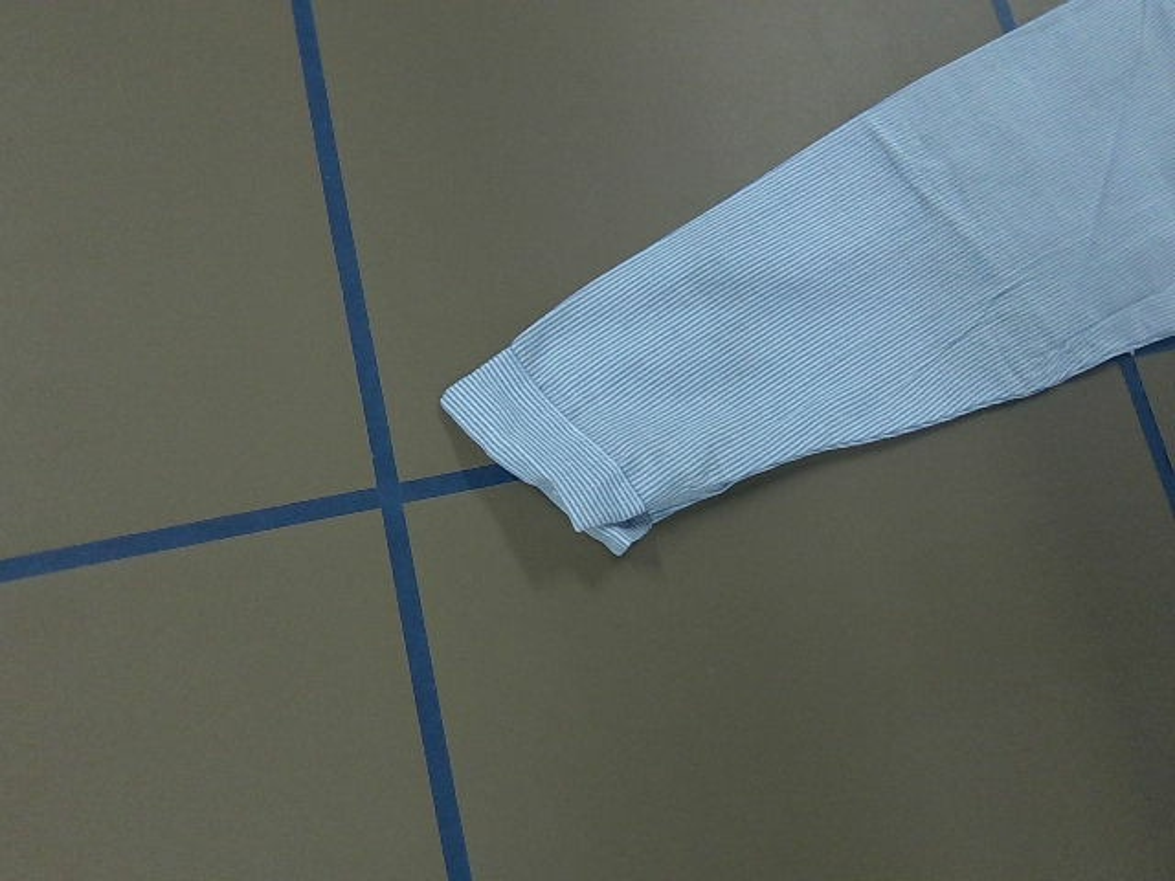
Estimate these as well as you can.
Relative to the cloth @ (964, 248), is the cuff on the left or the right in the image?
left
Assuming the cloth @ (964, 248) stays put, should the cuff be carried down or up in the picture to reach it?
up
